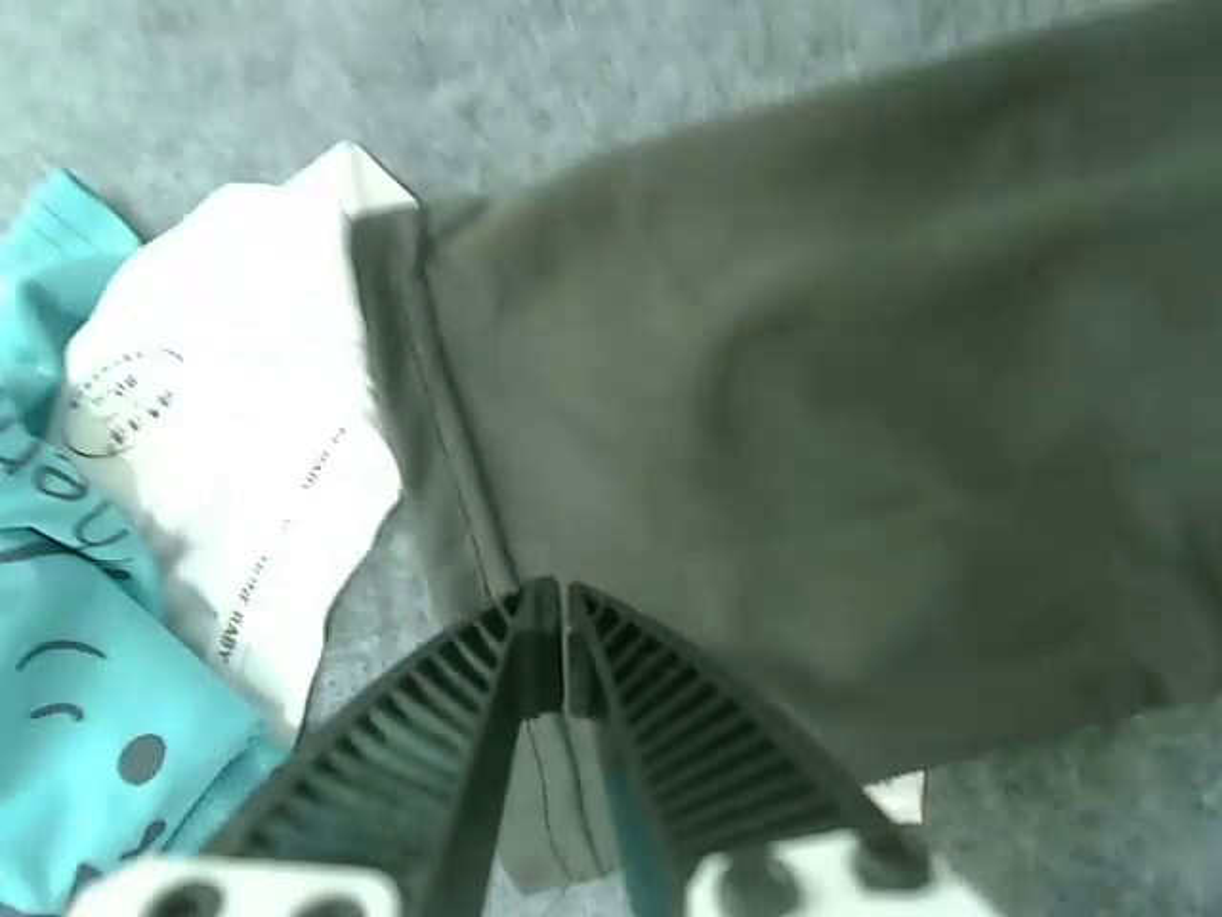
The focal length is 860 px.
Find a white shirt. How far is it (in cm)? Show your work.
Location: (241, 461)
Edges: (223, 670), (243, 184)
Size in the image = √((243 - 223)² + (670 - 184)²) = 486 px
Real size ≈ 12.6 cm
Distance from the camera = focal length · real size / size in the image = 860 · 12.6 / 486 = 22.3 cm
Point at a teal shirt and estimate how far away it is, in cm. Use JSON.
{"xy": [88, 705], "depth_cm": 19.1}
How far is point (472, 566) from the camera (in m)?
0.21
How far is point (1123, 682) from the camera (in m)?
0.19
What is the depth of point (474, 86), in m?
0.23
